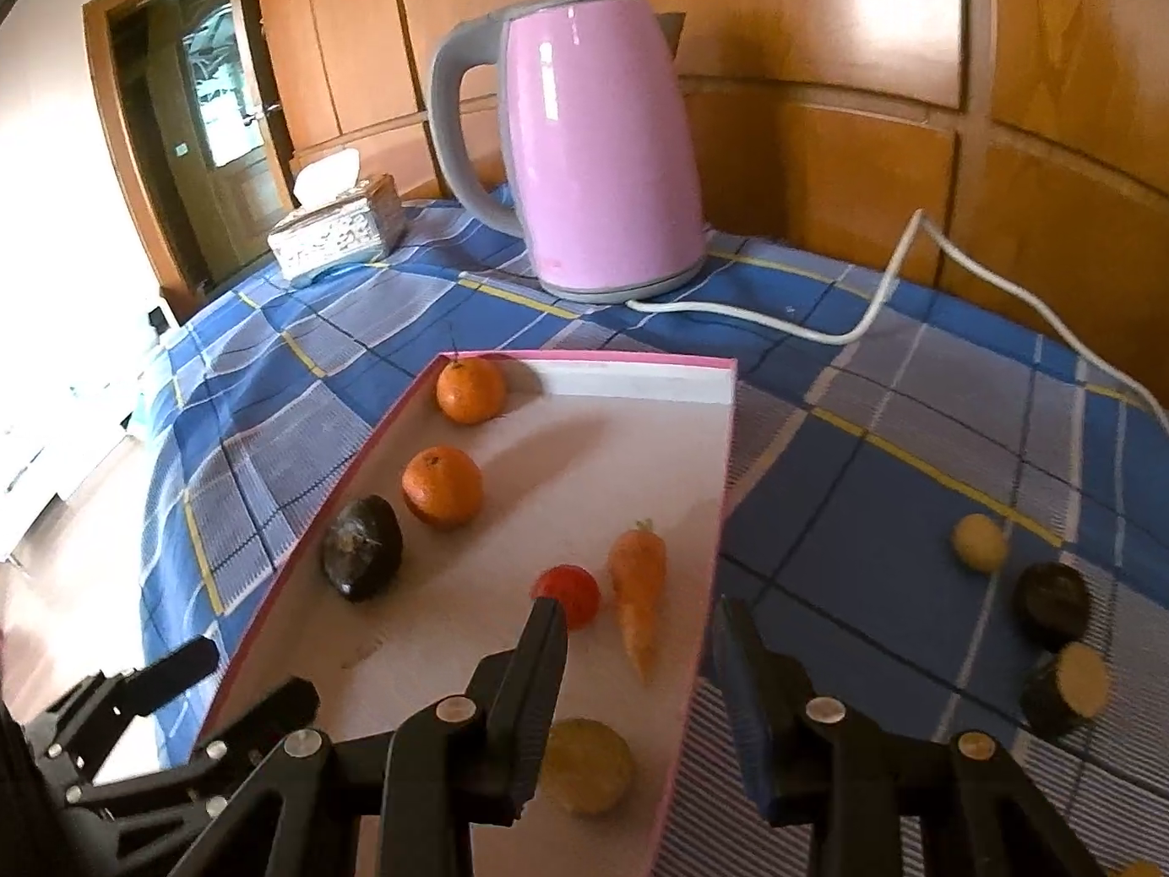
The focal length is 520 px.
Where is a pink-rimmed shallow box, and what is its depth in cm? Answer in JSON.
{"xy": [600, 441], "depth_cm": 27.7}
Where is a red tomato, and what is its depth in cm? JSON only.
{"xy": [568, 585], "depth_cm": 19.1}
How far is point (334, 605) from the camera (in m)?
0.218
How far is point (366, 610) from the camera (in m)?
0.215
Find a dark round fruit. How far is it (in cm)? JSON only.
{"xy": [361, 544], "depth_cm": 20.9}
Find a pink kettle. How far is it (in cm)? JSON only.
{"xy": [596, 147], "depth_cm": 30.5}
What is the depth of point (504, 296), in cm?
41.4
